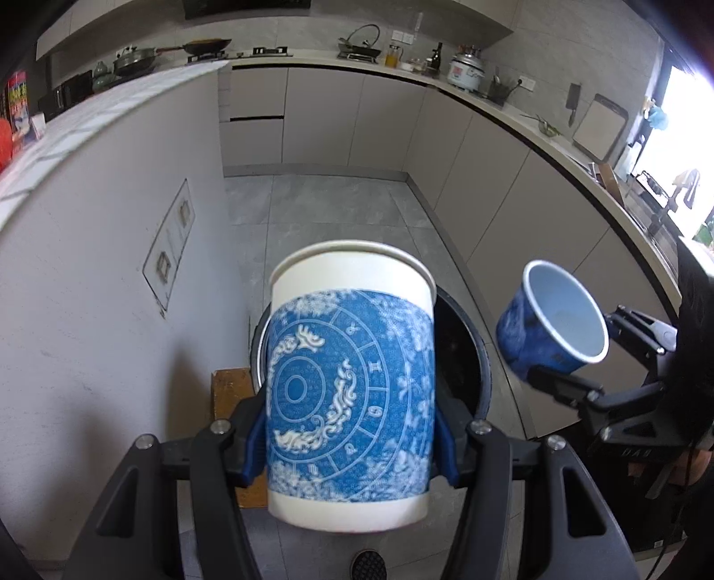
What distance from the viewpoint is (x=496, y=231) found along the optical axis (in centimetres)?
93.4

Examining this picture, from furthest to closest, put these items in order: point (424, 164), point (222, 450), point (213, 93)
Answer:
point (424, 164) > point (213, 93) > point (222, 450)

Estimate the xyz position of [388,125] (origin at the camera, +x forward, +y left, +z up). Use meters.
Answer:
(1.359, -0.230, 1.062)

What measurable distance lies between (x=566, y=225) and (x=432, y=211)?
0.897 metres

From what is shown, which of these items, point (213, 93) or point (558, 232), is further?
point (558, 232)

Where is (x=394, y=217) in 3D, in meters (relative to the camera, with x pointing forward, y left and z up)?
(1.506, -0.259, 0.499)

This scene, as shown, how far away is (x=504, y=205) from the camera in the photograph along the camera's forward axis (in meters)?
0.857

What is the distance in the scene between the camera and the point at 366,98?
1220mm

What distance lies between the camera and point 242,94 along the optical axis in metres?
1.101

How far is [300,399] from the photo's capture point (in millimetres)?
76

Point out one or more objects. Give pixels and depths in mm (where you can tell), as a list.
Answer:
- black trash bin (464,352)
- blue-and-white paper cup (350,383): 75 mm

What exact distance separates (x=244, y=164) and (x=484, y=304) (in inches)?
61.90

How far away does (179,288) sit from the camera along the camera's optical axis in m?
0.281

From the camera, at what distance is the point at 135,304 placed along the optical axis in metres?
0.176

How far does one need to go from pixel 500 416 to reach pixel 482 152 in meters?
1.081

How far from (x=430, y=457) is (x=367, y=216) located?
1.491 m

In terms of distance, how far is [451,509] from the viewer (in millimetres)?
724

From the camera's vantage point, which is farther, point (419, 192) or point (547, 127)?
point (419, 192)
